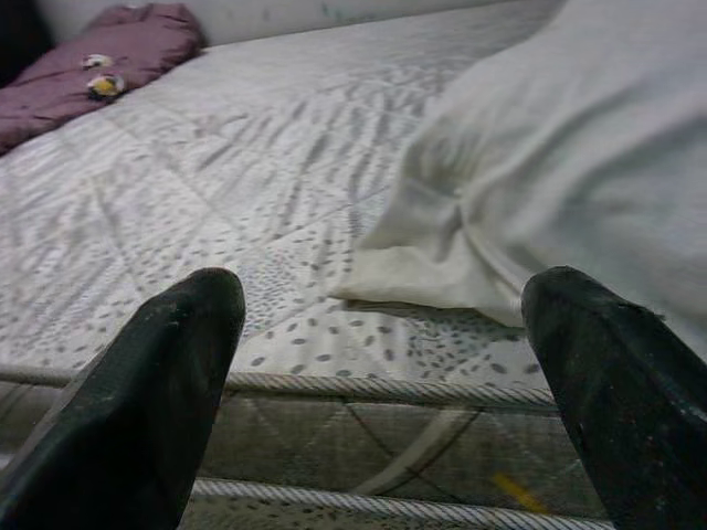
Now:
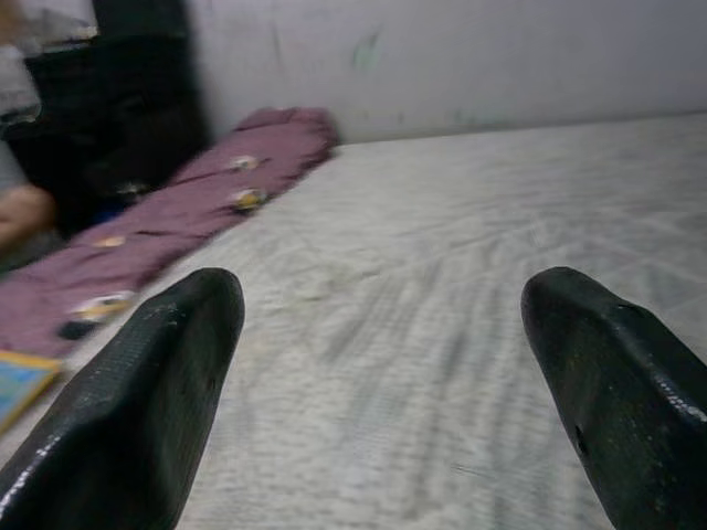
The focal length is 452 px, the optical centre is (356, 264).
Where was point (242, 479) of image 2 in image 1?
[105, 257]
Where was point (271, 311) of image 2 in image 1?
[133, 157]
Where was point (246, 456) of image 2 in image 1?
[109, 244]
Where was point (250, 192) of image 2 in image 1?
[104, 79]
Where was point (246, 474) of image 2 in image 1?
[109, 254]
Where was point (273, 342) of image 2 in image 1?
[136, 175]
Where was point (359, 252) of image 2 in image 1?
[225, 109]
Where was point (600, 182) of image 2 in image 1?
[450, 43]
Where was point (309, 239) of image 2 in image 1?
[174, 108]
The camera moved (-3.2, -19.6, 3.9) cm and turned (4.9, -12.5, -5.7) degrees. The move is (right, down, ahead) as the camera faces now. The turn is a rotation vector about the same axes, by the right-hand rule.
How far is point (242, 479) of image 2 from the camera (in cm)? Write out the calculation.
Same point in image 1: (105, 257)
Lens distortion: small
Corrected for the turn = (105, 257) rotated by (-4.9, 12.5, 5.7) degrees = (221, 277)
Parallax in y = 277 - 479 = -202 px
Pixels from centre = 277 - 264 = 13 px
Depth = (focal length * move down - pixels from centre * move ahead) / parallax = (452 * (-19.6) - 13 * 3.9) / (-202) = (-8859.2 - 50.7) / (-202) = -8909.9 / (-202) = 44.1 cm
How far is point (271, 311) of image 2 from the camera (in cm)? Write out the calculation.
Same point in image 1: (133, 157)
Lens distortion: small
Corrected for the turn = (133, 157) rotated by (-4.9, 12.5, 5.7) degrees = (256, 189)
Parallax in y = 189 - 311 = -122 px
Pixels from centre = 189 - 264 = -75 px
Depth = (focal length * move down - pixels from centre * move ahead) / parallax = (452 * (-19.6) - (-75) * 3.9) / (-122) = (-8859.2 - (-292.5)) / (-122) = -8566.7 / (-122) = 70.2 cm
